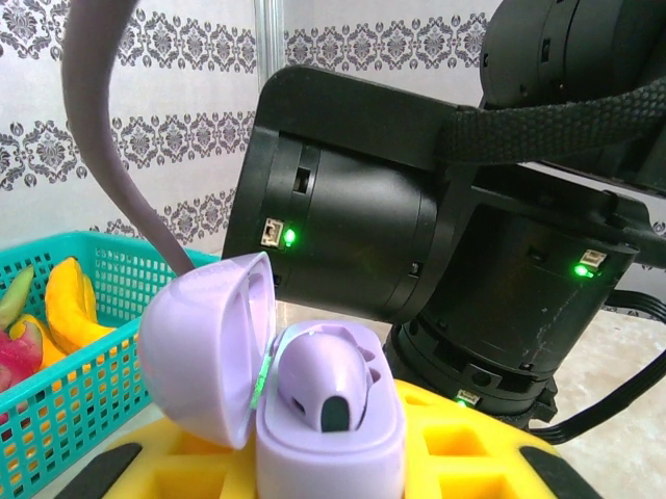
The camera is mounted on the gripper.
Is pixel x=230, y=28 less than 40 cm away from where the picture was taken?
no

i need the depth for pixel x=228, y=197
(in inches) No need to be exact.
29 in

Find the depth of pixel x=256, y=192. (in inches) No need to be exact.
4 in

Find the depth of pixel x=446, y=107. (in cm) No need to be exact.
10 cm

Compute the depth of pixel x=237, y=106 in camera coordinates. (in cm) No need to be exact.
72 cm

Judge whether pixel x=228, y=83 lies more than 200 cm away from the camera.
no

